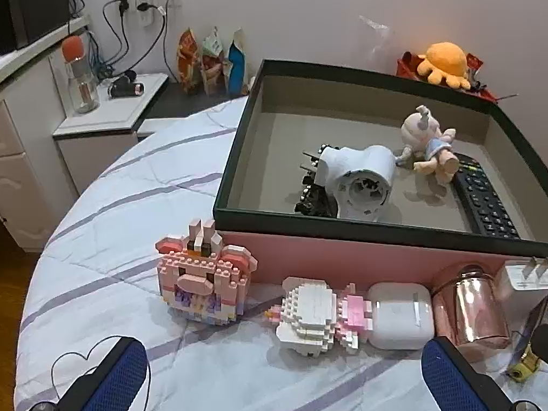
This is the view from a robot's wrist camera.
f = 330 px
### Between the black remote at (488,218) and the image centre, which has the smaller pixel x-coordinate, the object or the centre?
The centre.

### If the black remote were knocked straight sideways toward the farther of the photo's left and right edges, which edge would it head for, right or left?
Left.

